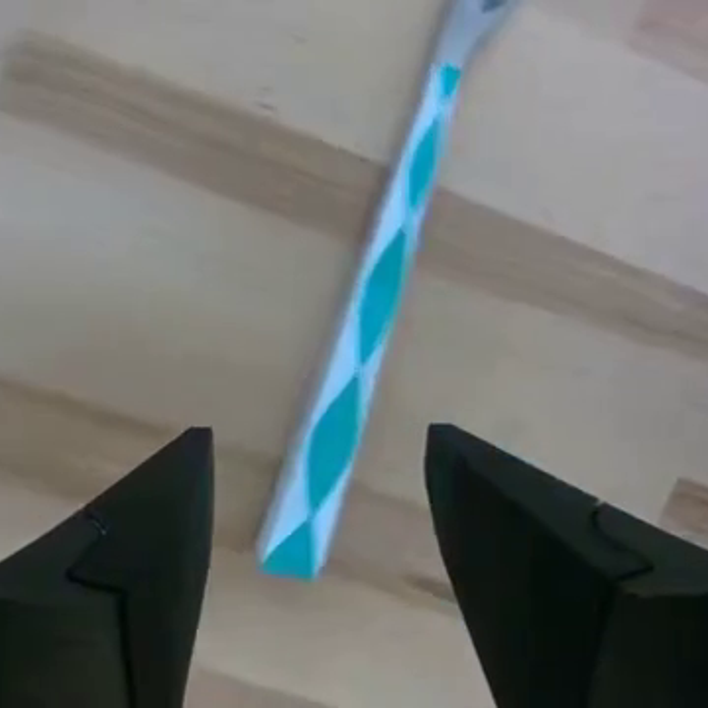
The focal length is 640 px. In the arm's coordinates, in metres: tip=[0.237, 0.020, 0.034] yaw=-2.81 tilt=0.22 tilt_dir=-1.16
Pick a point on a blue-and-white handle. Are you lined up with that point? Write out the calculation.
Blue-and-white handle: at (303, 512)
Spot straight below the gripper: (320, 404)
Offset right in the image ≈ -0.003 m
Offset up in the image ≈ -0.027 m
Image right, in the arm's axes = (cos(yaw), sin(yaw)) = (cos(-2.81), sin(-2.81)) = (-0.946, -0.326)
Image up, in the arm's axes = (-sin(yaw), cos(yaw)) = (0.326, -0.946)
Move = offset right * image right + offset up * image up = -0.003 * (-0.946, -0.326) + (-0.027) * (0.326, -0.946) = (-0.006, 0.027) m
New position = tip + move = (0.237, 0.020) + (-0.006, 0.027) = (0.231, 0.047) m
Length of the move = sqrt((-0.006)^2 + 0.027^2) = 0.028 m
Lined up (within 0.02 m)? 0.028 >= 0.02, so no
